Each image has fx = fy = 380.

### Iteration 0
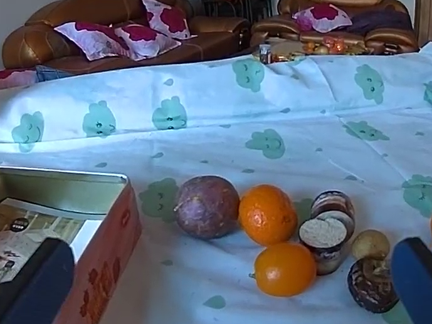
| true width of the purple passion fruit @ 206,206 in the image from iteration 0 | 2 in |

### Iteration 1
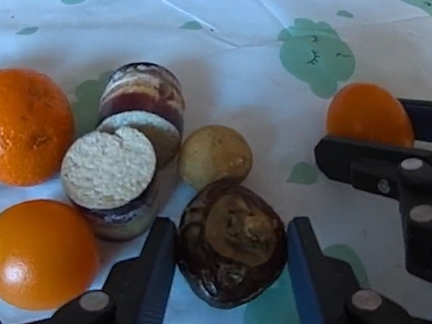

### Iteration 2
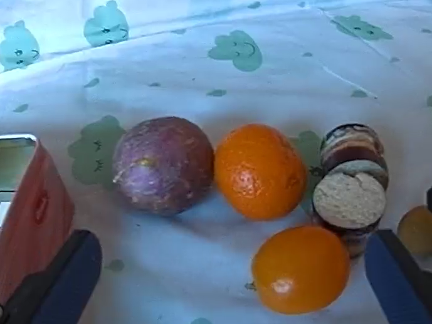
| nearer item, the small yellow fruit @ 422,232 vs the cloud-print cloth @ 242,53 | The small yellow fruit |

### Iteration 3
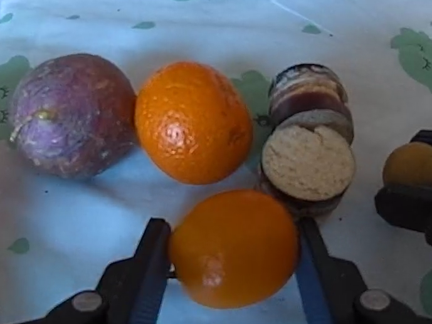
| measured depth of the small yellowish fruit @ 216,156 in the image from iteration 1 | 5 in |
